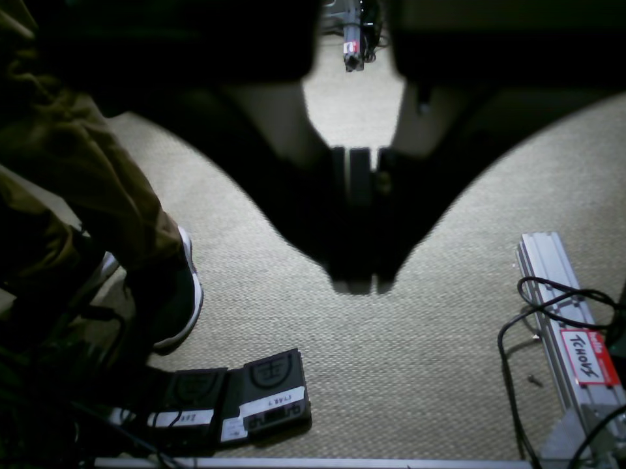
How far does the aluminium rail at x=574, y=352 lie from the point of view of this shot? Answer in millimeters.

435 millimeters

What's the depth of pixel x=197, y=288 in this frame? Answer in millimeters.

665 millimeters

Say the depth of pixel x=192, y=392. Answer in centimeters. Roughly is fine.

52 centimeters

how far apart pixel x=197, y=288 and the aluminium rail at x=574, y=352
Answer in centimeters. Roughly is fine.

60 centimeters

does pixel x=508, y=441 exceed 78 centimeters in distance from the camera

nope

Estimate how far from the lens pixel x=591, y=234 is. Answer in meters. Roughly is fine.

0.57 meters

